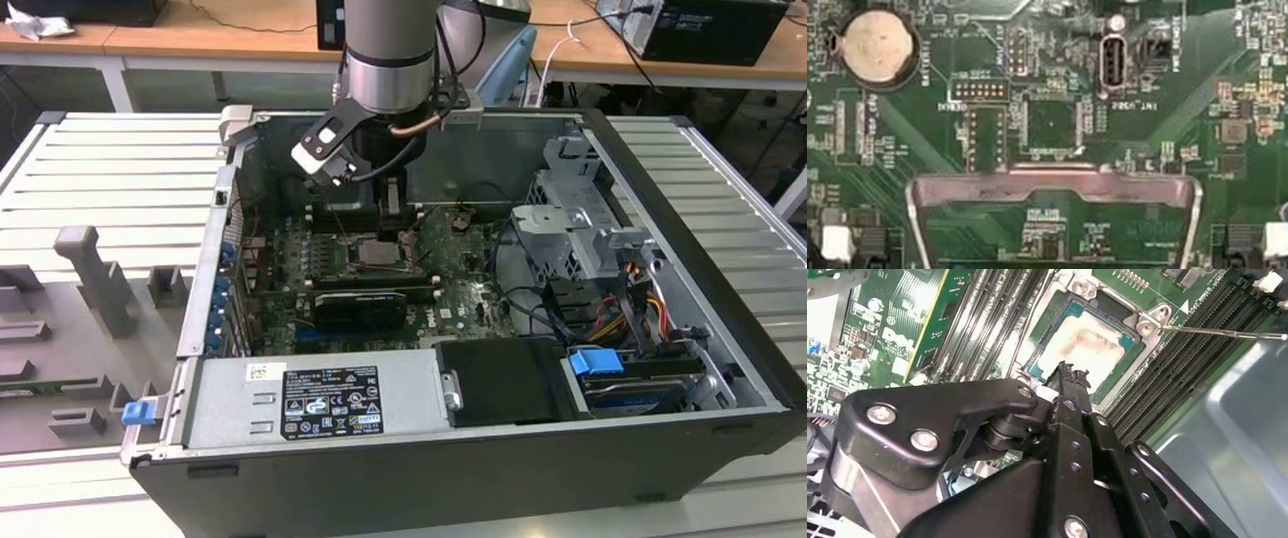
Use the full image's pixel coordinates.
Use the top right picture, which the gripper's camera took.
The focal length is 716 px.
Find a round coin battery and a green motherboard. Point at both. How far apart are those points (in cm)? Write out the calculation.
Round coin battery: at (874, 45), depth ~ 19.5 cm
Green motherboard: at (1085, 115), depth ~ 20.1 cm
Offset across the image ~ 6.1 cm
Depth offset = 20.1 - 19.5 = 0.6 cm
Total distance = sqrt(offset across the image**2 + depth offset**2) = sqrt(6.1**2 + 0.6**2) = 6.1 cm
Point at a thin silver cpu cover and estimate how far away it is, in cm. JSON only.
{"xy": [1113, 189], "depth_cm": 20.0}
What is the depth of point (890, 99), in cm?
20.1
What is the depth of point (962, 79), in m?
0.201
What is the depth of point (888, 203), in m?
0.200
